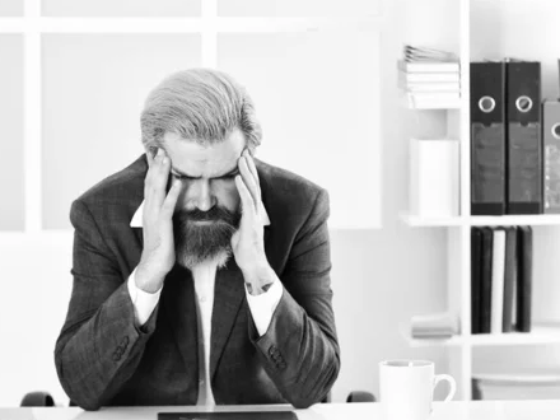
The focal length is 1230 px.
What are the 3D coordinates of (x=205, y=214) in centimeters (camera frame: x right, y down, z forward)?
(-16, 1, 267)

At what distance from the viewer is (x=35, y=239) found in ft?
13.9

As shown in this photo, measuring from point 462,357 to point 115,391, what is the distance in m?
1.87

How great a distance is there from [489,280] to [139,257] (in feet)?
5.84

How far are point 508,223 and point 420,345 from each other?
1.67 feet

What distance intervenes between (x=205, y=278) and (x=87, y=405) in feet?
1.43

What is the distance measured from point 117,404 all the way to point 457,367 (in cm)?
181

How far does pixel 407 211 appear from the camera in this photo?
432cm

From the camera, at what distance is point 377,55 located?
4.37 metres

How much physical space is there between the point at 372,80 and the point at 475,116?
45 cm

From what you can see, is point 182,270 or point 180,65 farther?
point 180,65

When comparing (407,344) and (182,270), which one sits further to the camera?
(407,344)

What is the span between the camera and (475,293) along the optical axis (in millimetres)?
4210

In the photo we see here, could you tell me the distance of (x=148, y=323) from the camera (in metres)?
2.56

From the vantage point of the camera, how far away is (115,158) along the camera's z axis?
4.37m

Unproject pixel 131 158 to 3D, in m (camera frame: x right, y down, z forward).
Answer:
(-0.53, -0.18, 4.39)

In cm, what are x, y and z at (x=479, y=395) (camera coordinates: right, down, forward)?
(70, 65, 432)

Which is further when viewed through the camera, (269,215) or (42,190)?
(42,190)

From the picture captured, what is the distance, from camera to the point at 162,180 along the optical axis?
8.61 ft

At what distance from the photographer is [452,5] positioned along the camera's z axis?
4.25 metres

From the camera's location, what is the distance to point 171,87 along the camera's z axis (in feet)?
8.66
